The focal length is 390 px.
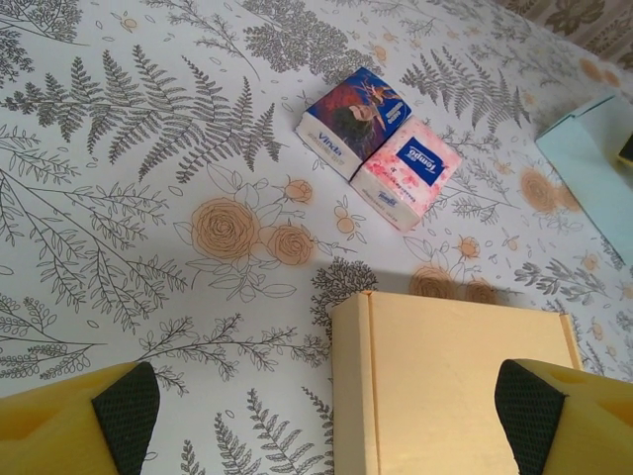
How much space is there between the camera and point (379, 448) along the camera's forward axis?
0.174 metres

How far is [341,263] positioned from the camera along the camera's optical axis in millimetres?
249

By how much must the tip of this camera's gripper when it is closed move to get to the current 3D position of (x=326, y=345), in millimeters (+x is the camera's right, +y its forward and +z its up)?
(2, 131, -28)

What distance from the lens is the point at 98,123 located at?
22.4cm

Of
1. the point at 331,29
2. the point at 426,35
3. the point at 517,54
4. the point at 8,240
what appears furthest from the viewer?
the point at 517,54

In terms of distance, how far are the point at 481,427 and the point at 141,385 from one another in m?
0.175

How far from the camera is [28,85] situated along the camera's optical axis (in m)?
0.217

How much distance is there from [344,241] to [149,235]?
0.390 feet

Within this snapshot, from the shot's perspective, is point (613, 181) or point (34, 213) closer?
point (34, 213)

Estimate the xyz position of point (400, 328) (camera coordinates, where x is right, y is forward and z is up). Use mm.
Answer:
(42, 200, -47)

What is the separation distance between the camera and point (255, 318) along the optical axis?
0.215m

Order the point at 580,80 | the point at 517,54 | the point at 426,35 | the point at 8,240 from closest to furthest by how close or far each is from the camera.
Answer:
1. the point at 8,240
2. the point at 426,35
3. the point at 517,54
4. the point at 580,80

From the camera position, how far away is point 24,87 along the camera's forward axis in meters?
0.216

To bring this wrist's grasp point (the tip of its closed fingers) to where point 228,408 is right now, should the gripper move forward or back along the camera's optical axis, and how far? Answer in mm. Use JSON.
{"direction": "forward", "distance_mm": 99}

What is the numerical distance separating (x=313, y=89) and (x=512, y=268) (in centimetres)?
21.2

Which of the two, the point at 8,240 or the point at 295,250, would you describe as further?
the point at 295,250

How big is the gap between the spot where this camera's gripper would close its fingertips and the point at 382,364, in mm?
104

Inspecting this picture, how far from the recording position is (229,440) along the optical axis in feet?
0.617

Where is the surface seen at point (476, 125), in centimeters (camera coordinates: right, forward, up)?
(14.6, 35.9, 10.6)

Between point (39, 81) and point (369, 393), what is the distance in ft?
0.822

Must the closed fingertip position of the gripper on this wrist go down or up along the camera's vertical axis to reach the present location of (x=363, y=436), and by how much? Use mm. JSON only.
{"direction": "down", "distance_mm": 57}

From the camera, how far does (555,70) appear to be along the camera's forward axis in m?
0.459

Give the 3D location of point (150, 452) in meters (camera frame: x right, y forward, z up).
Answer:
(-0.077, 0.174, -0.098)

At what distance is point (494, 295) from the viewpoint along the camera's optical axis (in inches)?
11.32

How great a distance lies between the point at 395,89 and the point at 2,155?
0.924 feet

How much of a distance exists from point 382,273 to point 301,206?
0.230 ft

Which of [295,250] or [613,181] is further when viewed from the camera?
[613,181]
